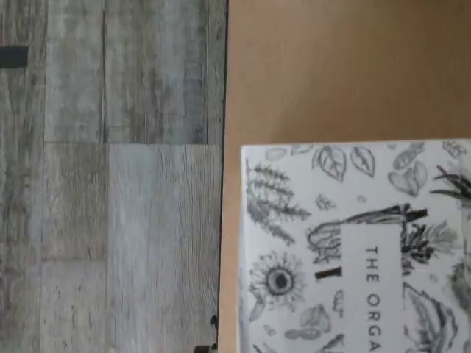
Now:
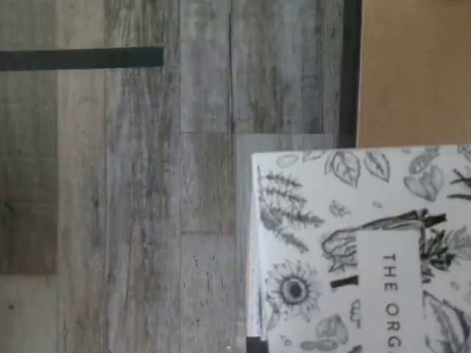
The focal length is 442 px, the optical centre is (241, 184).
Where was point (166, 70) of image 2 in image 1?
[30, 71]
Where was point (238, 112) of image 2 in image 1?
[111, 119]
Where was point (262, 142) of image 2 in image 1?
[139, 153]
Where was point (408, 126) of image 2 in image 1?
[280, 130]
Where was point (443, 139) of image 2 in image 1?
hidden
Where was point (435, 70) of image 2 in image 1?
[308, 67]
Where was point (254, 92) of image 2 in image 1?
[130, 97]
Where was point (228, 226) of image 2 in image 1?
[98, 251]
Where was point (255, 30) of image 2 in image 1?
[132, 29]
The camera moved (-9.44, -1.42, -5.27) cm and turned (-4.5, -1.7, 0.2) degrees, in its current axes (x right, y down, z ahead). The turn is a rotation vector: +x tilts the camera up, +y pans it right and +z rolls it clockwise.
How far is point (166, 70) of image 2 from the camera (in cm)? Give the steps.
In image 1: (30, 71)
Lens distortion: small
With the camera's turn undone = (30, 71) rotated by (4.5, 1.7, -0.2) degrees = (41, 36)
Disparity in x = 41 - 166 = -125 px
Pixels from centre = 41 - 241 = -200 px
Depth = (focal length * move right - pixels from centre * move ahead) / disparity = (442 * (-9.44) - (-200) * (-5.27)) / (-125) = (-4172.48 - 1054) / (-125) = -5226.48 / (-125) = 41.8 cm
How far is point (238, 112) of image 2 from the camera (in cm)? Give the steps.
In image 1: (111, 119)
Lens distortion: small
With the camera's turn undone = (111, 119) rotated by (4.5, 1.7, -0.2) degrees = (123, 84)
Disparity in x = 123 - 238 = -115 px
Pixels from centre = 123 - 241 = -118 px
Depth = (focal length * move right - pixels from centre * move ahead) / disparity = (442 * (-9.44) - (-118) * (-5.27)) / (-115) = (-4172.48 - 621.86) / (-115) = -4794.34 / (-115) = 41.7 cm
